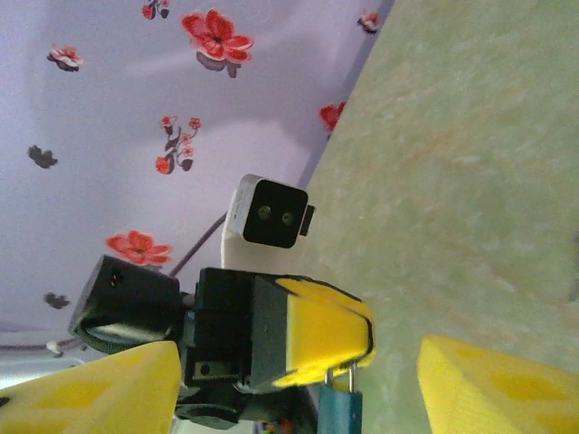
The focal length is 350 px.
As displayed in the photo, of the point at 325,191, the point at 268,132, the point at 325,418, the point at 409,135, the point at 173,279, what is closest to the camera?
the point at 325,418

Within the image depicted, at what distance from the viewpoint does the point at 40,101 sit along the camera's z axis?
539 millimetres

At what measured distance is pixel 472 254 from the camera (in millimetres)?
286

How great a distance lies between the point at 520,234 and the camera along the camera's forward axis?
0.839ft

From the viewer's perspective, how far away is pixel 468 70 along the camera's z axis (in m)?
0.36

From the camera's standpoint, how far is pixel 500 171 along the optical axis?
11.32 inches

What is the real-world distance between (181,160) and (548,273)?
558 mm

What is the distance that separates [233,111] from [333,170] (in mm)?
217

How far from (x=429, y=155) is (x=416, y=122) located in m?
0.06

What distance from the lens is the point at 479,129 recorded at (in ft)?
1.05

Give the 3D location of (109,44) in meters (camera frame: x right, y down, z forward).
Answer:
(-0.281, -0.267, 0.538)

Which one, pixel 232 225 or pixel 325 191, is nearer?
pixel 232 225

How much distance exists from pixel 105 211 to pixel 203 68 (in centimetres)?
30.3

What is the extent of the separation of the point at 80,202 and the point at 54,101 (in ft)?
0.55

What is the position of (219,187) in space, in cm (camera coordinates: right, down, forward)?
(-13.7, -5.7, 66.5)

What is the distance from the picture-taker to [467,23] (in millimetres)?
381

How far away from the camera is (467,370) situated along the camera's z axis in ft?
0.24

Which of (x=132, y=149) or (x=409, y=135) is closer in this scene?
(x=409, y=135)

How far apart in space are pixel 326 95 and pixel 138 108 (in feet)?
1.09

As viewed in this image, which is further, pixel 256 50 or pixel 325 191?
pixel 256 50

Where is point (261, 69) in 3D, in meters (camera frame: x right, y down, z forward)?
(-0.053, -0.259, 0.613)

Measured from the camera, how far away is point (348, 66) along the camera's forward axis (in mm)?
654

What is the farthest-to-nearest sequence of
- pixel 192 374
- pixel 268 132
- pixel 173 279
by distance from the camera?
pixel 268 132 → pixel 173 279 → pixel 192 374
